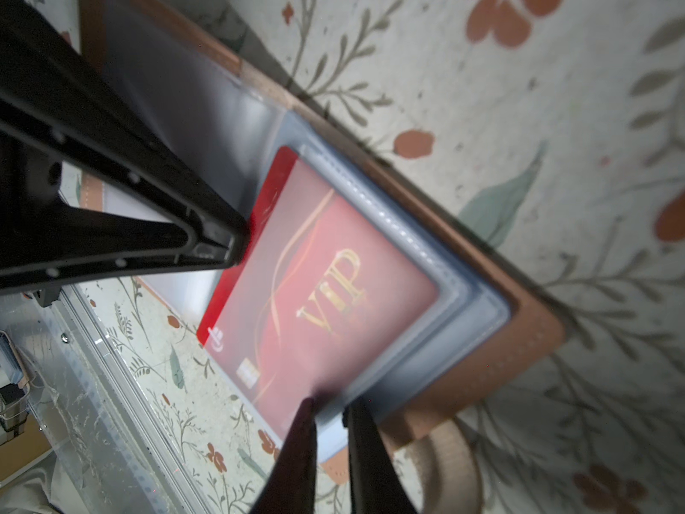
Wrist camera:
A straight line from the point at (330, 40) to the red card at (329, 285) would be 5.9 centimetres long.
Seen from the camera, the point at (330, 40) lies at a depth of 7.1 centimetres.
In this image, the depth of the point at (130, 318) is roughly 18.0 centimetres.
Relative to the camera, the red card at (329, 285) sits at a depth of 8.1 centimetres.
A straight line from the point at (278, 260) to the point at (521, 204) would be 6.4 centimetres long.
